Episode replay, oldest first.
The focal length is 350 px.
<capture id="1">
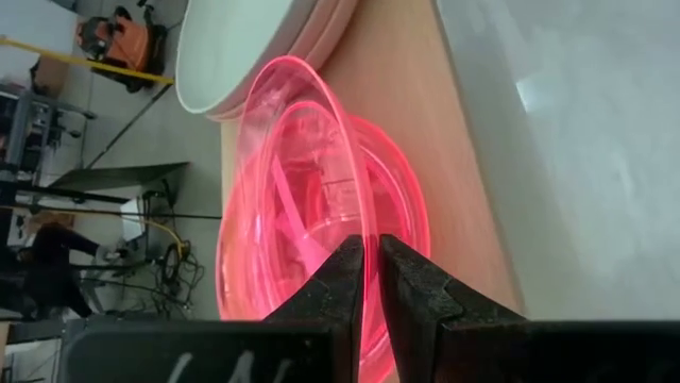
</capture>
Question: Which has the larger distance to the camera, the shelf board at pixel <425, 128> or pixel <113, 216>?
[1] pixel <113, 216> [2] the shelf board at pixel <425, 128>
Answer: [1] pixel <113, 216>

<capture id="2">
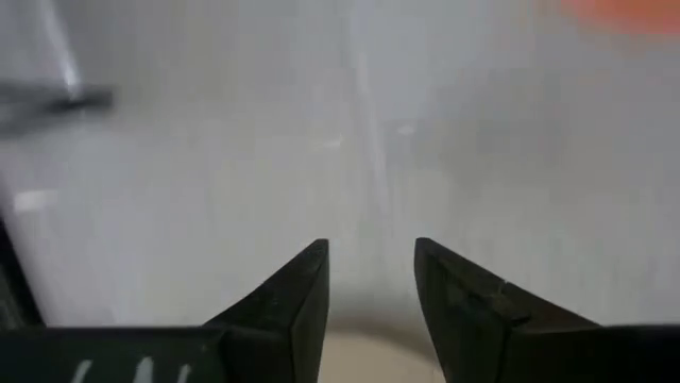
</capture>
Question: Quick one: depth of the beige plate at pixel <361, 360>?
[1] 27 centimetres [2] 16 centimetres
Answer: [1] 27 centimetres

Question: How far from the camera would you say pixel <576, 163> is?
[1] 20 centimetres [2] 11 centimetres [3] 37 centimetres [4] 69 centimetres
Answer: [1] 20 centimetres

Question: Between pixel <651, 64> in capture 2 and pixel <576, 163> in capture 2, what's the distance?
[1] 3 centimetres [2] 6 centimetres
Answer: [2] 6 centimetres

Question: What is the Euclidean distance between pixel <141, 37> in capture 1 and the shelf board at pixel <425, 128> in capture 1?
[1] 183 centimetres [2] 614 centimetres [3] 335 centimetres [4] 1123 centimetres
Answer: [3] 335 centimetres

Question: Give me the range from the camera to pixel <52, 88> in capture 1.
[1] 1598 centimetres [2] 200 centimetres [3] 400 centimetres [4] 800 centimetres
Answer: [3] 400 centimetres

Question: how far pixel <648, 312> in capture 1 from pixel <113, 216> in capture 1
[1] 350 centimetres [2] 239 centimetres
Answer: [1] 350 centimetres

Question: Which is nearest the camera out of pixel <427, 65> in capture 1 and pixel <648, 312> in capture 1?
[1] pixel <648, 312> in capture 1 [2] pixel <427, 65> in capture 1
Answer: [2] pixel <427, 65> in capture 1

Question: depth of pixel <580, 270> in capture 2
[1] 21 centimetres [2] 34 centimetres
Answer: [1] 21 centimetres

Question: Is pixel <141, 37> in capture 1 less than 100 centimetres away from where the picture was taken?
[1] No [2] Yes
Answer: [1] No

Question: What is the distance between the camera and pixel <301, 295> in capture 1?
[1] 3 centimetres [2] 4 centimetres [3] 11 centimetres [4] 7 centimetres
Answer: [4] 7 centimetres

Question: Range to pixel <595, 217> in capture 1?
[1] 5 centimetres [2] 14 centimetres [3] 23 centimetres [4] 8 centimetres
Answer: [3] 23 centimetres

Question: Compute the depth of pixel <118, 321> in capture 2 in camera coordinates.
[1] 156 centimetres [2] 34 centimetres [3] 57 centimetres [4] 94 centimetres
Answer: [2] 34 centimetres

